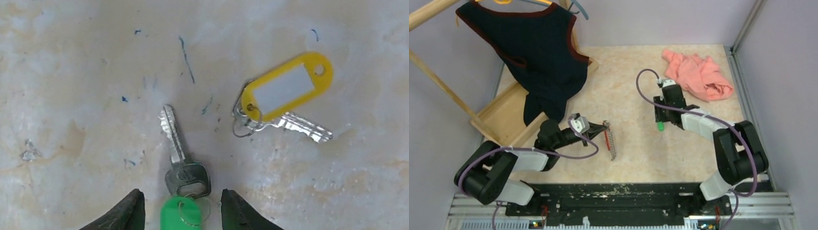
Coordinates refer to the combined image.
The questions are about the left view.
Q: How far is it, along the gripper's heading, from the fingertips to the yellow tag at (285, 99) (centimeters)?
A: ~4.6 cm
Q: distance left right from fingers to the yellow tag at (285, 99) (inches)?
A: 2.0 in to the right
